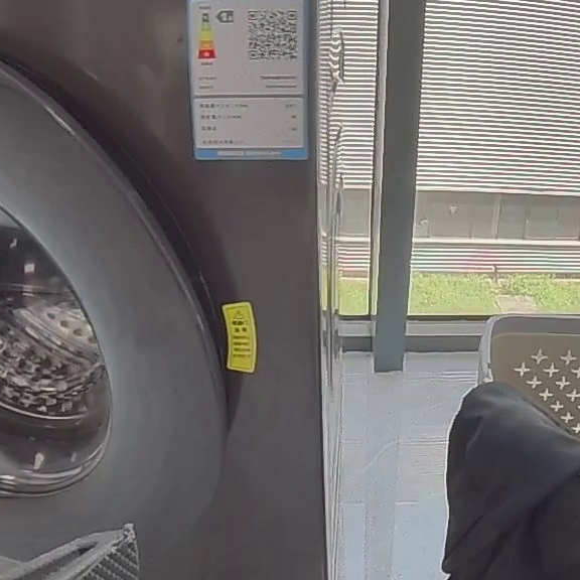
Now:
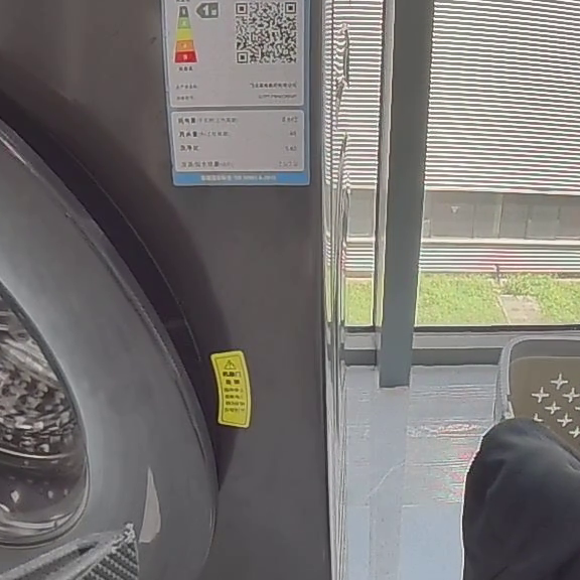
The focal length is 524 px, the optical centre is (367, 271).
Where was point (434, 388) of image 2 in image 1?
[428, 373]
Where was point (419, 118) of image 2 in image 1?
[410, 117]
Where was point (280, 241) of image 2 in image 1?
[283, 208]
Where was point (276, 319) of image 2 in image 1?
[277, 277]
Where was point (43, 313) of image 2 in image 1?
[82, 268]
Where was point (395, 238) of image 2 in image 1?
[388, 231]
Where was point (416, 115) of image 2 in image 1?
[407, 113]
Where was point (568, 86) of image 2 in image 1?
[555, 84]
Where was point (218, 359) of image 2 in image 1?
[228, 310]
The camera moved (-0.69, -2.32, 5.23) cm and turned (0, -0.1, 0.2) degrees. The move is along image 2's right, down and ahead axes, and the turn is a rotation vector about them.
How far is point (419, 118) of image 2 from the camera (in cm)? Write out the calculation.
In image 1: (410, 117)
Lens distortion: small
Without the rotation = (410, 117) rotated by (0, 0.1, -0.2) degrees = (410, 117)
Shift in x = 410 - 419 = -9 px, too small to triangulate
Depth ≈ 86.8 cm
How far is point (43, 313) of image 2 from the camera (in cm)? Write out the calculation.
In image 1: (82, 268)
Lens distortion: too large to triangulate
Depth ≈ 24.6 cm
